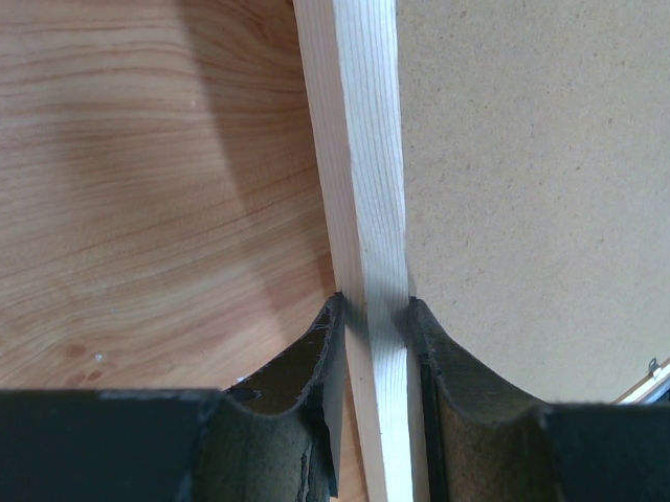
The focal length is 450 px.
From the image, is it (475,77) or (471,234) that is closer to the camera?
(475,77)

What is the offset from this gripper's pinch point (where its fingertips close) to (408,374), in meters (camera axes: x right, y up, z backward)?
(0.011, -0.024, -0.004)

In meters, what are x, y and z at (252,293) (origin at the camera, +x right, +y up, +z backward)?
(-0.030, -0.016, -0.171)

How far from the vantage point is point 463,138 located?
0.165m

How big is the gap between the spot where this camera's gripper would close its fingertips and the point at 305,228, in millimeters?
43

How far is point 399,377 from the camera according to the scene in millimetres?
160

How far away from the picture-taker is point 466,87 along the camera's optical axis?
157mm

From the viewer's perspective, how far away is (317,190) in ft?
0.546

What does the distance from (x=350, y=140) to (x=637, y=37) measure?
0.151 meters

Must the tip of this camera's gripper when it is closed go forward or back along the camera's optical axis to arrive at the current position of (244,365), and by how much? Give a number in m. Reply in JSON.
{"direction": "forward", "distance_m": 0.032}

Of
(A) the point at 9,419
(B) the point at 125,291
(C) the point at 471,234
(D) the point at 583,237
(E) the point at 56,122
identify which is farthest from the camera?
(D) the point at 583,237

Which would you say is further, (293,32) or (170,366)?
(170,366)

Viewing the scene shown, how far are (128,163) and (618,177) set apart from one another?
21.6cm

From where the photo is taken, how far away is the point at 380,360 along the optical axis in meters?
0.153

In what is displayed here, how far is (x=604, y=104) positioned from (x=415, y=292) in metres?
0.121

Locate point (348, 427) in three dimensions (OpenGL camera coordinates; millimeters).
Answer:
(7, -85, -218)

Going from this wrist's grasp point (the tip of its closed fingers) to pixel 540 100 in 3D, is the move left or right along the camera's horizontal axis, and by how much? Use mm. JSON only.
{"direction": "right", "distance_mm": 67}

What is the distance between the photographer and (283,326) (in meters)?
0.181

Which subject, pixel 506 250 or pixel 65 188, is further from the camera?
pixel 506 250

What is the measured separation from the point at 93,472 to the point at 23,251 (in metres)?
0.127

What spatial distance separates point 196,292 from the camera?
0.162 m

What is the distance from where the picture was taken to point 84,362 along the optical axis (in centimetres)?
15.5

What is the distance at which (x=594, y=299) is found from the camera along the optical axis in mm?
249

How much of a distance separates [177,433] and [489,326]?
0.201 meters

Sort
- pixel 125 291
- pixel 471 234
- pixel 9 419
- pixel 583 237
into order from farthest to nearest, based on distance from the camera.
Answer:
1. pixel 583 237
2. pixel 471 234
3. pixel 125 291
4. pixel 9 419

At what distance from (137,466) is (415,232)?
14.6 cm

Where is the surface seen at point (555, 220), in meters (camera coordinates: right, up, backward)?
(0.104, 0.015, -0.204)
